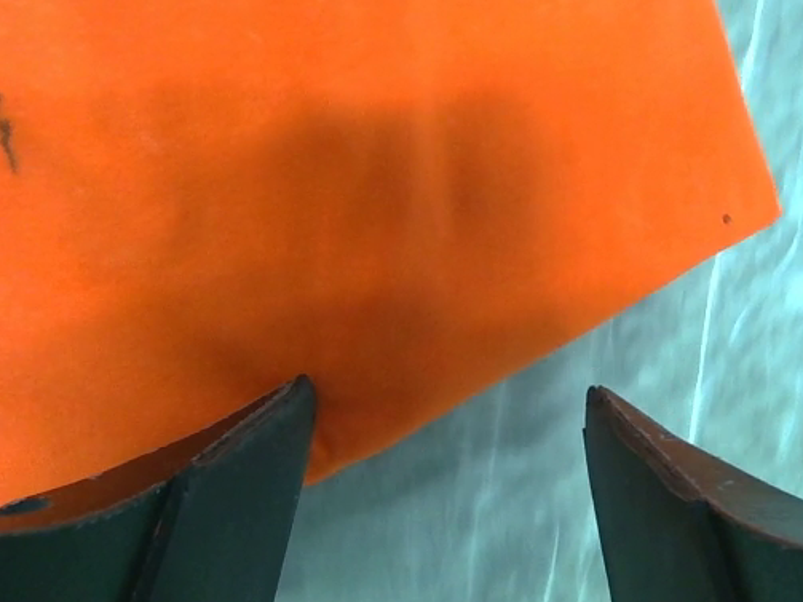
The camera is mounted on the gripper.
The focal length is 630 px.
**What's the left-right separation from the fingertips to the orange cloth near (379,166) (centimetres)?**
Left by 1.5 cm.

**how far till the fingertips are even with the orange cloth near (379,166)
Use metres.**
0.037 m.

